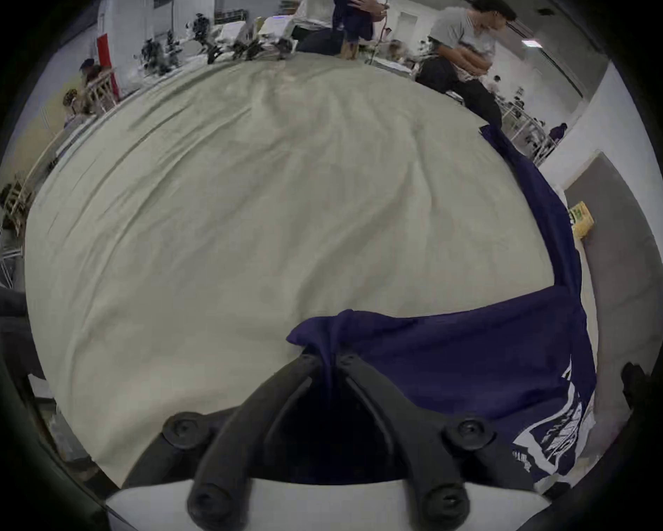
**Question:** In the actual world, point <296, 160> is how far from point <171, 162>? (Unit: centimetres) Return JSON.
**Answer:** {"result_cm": 14.1}

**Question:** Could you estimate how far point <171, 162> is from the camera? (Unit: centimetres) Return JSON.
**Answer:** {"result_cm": 15.1}

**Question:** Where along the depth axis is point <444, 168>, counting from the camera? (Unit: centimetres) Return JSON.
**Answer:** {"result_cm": 20.8}

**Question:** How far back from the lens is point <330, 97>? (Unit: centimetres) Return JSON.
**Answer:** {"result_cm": 24.6}

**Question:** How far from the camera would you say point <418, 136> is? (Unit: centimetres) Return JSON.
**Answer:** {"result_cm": 23.3}

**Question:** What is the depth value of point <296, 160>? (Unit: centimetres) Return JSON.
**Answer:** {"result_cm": 16.8}

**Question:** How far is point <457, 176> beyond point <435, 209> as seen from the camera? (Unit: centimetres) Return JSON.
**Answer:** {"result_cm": 3.6}

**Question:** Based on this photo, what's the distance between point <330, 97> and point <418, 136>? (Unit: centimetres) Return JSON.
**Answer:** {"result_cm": 15.2}

